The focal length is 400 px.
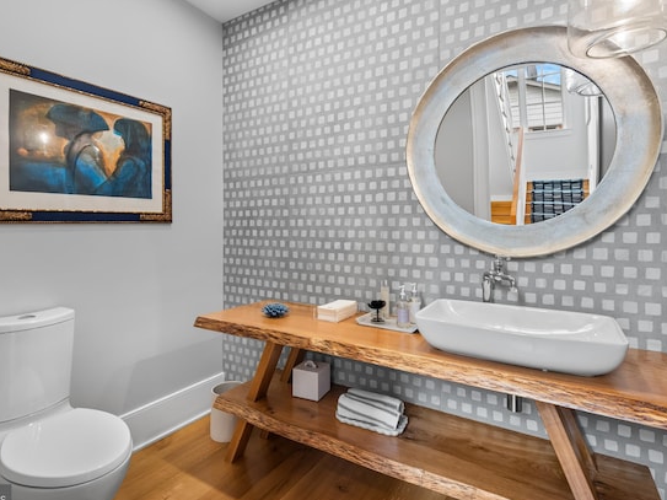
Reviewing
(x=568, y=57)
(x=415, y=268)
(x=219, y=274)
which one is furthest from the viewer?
(x=219, y=274)

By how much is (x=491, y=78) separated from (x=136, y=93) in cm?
187

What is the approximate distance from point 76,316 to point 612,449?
8.16 feet

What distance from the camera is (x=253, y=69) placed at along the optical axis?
262cm

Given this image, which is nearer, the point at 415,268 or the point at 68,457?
the point at 68,457

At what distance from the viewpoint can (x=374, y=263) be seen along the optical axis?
7.14 ft

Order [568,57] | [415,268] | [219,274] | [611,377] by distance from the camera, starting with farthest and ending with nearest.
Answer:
1. [219,274]
2. [415,268]
3. [568,57]
4. [611,377]

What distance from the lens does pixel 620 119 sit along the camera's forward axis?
1605mm

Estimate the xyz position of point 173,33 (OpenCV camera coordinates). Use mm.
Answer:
(-975, -1318, 2429)

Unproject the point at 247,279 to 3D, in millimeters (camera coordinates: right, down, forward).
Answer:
(-581, 198, 2700)

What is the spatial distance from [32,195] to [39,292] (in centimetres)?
45

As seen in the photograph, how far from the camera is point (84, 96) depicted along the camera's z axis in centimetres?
198

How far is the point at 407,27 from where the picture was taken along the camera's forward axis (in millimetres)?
2026

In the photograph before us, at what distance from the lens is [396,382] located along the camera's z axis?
2.13 metres

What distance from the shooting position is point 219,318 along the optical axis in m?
1.98

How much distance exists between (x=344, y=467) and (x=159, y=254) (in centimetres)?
160

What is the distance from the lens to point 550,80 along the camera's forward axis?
5.73ft

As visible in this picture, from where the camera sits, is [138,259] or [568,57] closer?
[568,57]

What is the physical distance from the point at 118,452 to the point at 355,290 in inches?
51.7

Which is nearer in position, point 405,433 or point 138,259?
point 405,433

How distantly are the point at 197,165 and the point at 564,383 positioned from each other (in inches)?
91.0

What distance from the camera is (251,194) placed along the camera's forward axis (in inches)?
105

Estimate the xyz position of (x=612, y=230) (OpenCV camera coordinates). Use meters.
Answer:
(1.10, -0.08, 1.64)
